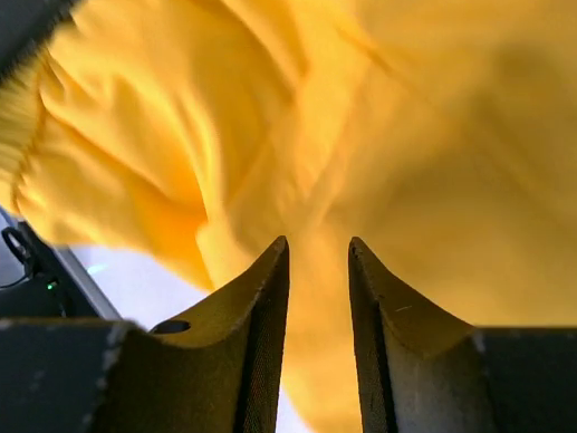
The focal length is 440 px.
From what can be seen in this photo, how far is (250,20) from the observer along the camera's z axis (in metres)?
0.20

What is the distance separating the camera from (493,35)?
15.2cm

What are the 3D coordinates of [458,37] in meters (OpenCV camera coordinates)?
(0.064, -0.068, 0.158)

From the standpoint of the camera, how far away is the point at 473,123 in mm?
167

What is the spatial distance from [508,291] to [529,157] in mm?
54

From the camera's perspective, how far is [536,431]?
3.5 cm

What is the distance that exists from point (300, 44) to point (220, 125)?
0.06 meters

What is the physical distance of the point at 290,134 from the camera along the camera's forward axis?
210 millimetres

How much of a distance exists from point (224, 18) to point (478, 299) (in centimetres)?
17.5

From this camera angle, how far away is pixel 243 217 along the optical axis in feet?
0.73

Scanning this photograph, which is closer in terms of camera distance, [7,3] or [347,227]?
[7,3]

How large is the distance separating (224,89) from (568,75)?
0.488ft

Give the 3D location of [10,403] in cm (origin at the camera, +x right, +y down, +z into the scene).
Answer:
(-2.3, 1.6, 3.8)

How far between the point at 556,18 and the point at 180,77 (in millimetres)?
163

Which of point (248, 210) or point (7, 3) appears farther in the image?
point (248, 210)

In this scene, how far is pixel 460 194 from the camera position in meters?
0.18

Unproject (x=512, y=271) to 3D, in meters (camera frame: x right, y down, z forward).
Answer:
(0.091, 0.022, 0.169)

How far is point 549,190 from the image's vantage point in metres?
0.16

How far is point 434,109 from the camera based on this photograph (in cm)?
17.1

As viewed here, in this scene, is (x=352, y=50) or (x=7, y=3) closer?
(x=7, y=3)

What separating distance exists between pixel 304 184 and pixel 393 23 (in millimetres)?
81
